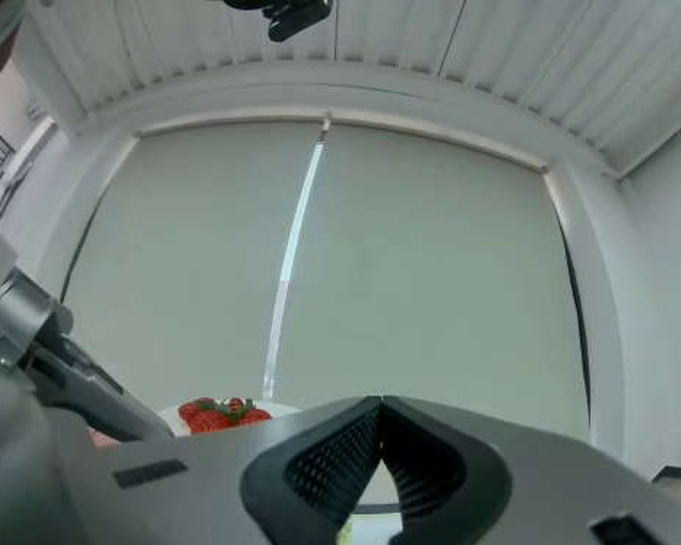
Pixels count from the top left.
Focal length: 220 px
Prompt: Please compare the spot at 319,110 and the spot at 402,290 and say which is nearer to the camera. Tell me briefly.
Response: The spot at 402,290 is nearer the lens.

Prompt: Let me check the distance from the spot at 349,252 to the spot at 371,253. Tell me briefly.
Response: roughly 10 cm

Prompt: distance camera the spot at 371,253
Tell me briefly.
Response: About 101 cm from the camera.

